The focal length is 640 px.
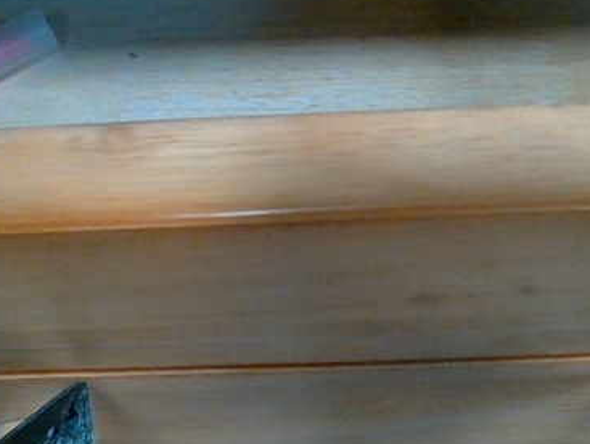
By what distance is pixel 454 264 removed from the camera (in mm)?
73

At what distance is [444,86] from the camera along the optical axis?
21.8cm

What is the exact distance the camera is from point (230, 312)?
0.08 meters

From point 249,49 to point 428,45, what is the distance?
63 mm

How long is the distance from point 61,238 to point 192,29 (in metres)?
0.18

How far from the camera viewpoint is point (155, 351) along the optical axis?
91 millimetres

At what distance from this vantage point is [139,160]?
0.226 feet

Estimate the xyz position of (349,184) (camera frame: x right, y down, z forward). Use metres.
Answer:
(0.006, -0.004, 0.066)

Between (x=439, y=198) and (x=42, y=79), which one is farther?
(x=42, y=79)

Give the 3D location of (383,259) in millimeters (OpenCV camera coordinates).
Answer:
(10, 4, 72)

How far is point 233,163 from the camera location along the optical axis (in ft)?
0.22

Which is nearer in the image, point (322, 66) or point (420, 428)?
point (420, 428)

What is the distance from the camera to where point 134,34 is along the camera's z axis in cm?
23.9

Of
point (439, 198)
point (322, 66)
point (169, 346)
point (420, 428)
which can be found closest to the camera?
point (439, 198)

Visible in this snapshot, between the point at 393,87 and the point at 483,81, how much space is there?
1.20 inches

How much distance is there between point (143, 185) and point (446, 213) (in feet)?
0.10

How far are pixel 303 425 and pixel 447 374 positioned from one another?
0.105 ft

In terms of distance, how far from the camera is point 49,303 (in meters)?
0.08

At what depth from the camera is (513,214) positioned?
66 mm

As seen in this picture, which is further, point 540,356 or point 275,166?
point 540,356

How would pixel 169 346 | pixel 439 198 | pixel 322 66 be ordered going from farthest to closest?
pixel 322 66 → pixel 169 346 → pixel 439 198

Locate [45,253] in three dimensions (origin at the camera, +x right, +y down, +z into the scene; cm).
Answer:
(-2.8, 0.4, 7.2)

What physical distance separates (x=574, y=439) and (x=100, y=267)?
0.10 meters
